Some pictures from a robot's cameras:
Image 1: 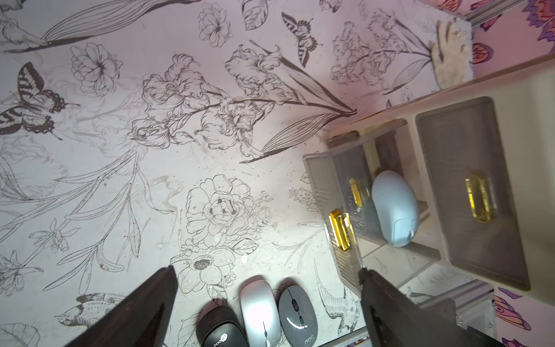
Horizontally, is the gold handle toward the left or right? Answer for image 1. right
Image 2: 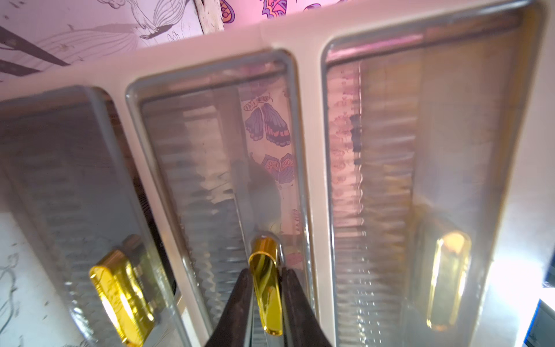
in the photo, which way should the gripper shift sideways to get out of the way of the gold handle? right
